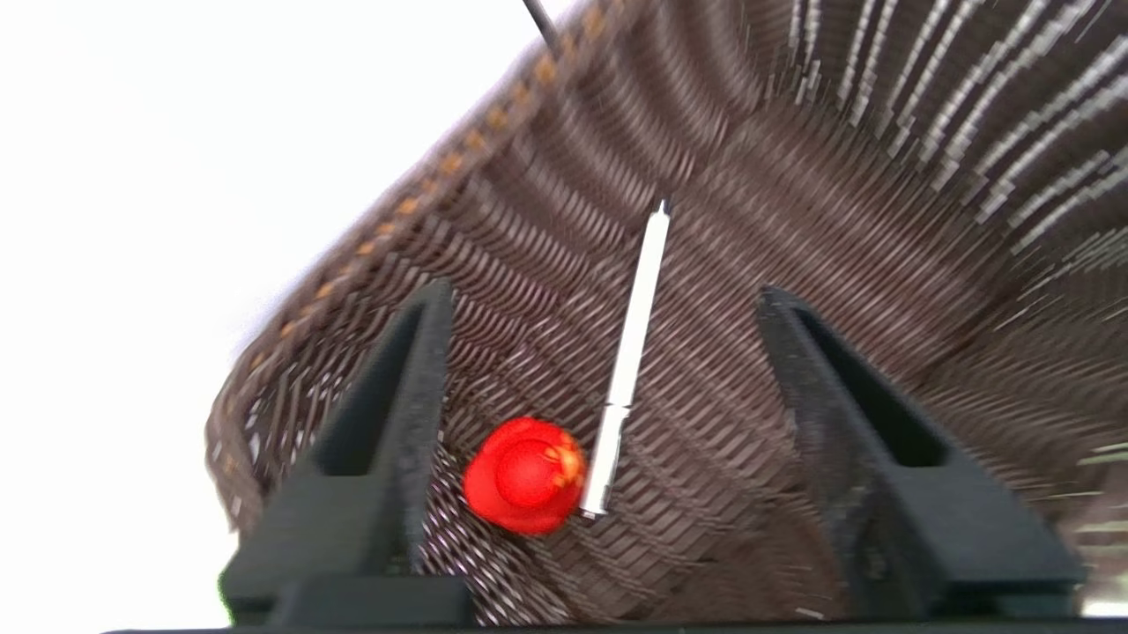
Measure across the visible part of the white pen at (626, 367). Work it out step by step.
Real span ≈ 14.5 cm
Endpoints: (591, 516), (666, 199)
Span in the image = sqrt((666 - 591)^2 + (516 - 199)^2) = 326 px
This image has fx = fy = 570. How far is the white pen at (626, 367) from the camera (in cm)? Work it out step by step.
Distance from the camera = focal length * real span / span in the image = 570 * 14.5 / 326 = 25.4 cm
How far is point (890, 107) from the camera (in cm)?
21.7
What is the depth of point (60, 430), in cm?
18.3
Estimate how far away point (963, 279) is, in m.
0.217
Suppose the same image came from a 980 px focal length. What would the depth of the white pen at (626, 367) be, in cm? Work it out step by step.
Distance from the camera = focal length * real span / span in the image = 980 * 14.5 / 326 = 43.6 cm
